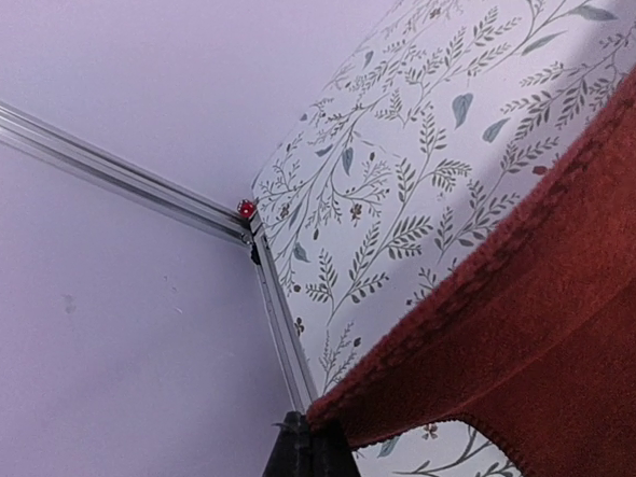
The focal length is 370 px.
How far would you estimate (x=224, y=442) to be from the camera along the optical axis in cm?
25.6

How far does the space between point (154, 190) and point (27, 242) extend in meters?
0.179

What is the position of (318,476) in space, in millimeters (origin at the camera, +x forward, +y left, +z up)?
(65, 0, -49)

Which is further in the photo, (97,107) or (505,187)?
(97,107)

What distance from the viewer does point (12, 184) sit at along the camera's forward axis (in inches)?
10.80

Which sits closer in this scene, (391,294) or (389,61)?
(391,294)

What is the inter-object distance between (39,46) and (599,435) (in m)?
0.535

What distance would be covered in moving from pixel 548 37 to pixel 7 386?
43.9cm

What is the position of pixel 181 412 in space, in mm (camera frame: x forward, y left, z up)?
(252, 106, -136)

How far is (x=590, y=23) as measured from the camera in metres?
0.176

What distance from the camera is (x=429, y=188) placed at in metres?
0.246

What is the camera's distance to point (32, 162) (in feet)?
1.034

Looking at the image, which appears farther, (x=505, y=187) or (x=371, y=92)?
(x=371, y=92)

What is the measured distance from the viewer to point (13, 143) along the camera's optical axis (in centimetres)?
30.3

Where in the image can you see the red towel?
[551,310]

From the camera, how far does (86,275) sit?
0.920 feet

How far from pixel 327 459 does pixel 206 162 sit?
1.371 feet

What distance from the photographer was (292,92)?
0.412 m
